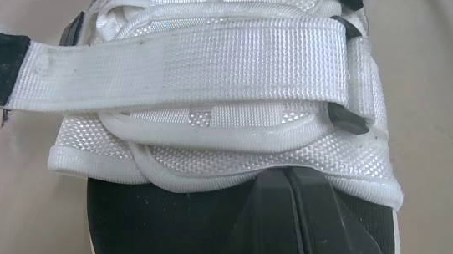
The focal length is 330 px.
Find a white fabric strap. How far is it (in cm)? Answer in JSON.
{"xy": [262, 60], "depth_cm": 8.7}
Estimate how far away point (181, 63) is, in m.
0.09
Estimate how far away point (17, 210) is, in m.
0.12
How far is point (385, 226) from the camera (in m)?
0.09
